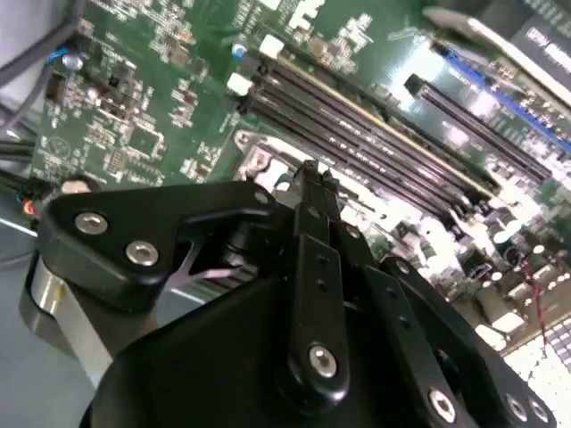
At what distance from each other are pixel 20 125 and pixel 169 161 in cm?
8.9

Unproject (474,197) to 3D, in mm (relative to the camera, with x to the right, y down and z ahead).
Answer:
(106, -8, 195)

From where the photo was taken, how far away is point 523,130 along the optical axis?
180 millimetres

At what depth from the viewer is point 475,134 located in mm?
171

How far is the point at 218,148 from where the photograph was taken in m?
0.190

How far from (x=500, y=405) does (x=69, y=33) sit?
190mm

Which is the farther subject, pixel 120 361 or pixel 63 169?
pixel 63 169

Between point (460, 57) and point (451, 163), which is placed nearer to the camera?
point (460, 57)

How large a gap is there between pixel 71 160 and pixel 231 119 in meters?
0.095

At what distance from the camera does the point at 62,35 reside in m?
0.141

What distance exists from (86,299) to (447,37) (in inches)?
5.63

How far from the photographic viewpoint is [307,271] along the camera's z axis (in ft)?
0.276

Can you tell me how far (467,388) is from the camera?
0.278ft

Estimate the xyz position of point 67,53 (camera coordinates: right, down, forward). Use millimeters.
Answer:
(-101, -74, 163)

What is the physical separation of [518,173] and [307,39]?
135 millimetres

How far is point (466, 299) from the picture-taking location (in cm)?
24.5

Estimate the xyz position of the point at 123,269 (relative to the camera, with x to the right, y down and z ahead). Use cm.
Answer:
(-3.0, 1.1, 6.7)

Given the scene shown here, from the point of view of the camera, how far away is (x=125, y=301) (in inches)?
2.73

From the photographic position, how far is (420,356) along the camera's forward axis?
0.074 meters

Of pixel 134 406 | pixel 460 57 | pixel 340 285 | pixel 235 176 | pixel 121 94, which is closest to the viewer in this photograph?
pixel 134 406

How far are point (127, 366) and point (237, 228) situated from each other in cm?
5.6

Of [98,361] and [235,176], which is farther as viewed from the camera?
[235,176]

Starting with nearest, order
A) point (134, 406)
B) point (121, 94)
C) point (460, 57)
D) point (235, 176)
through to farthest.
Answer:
point (134, 406) → point (460, 57) → point (121, 94) → point (235, 176)
